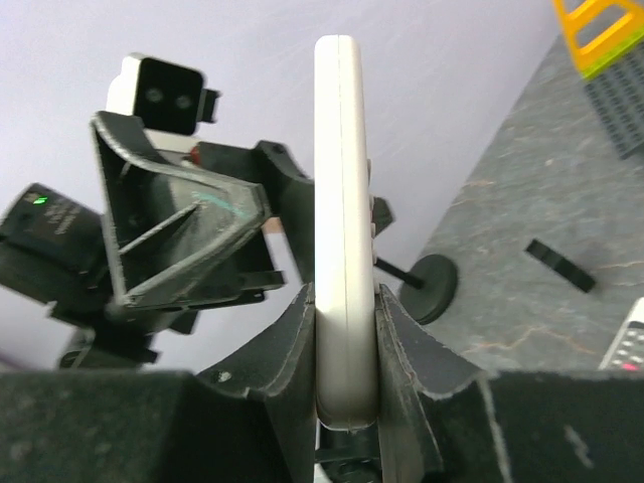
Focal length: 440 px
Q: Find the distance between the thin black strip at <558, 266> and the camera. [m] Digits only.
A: 0.409
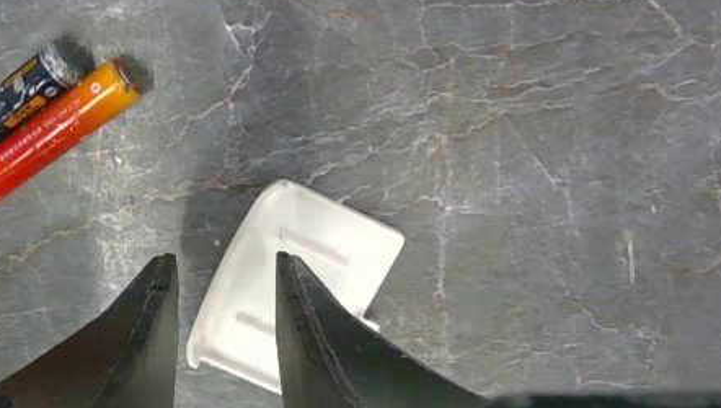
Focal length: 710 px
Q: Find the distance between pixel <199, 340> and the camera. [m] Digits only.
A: 0.164
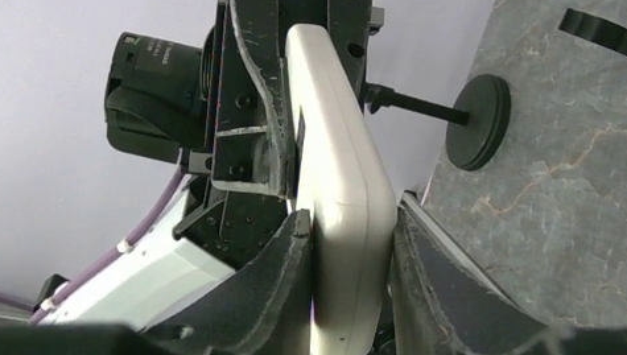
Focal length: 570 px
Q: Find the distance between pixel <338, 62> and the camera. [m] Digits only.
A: 0.190
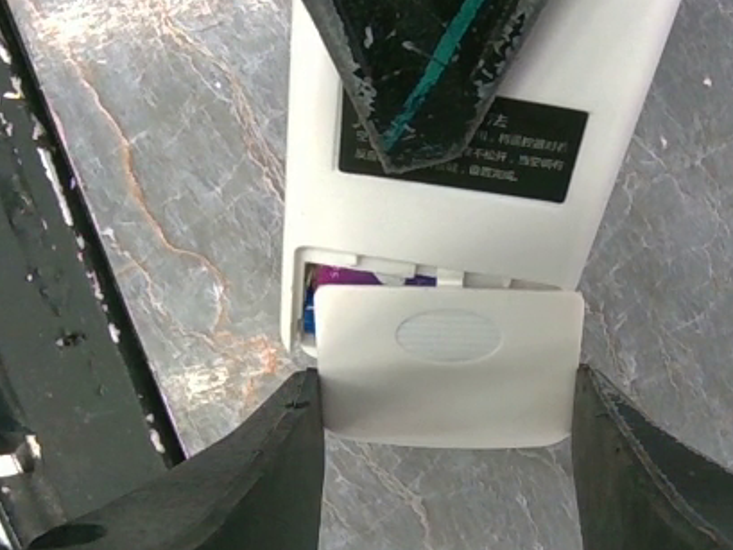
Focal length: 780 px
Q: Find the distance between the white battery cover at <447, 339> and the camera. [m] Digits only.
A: 0.139
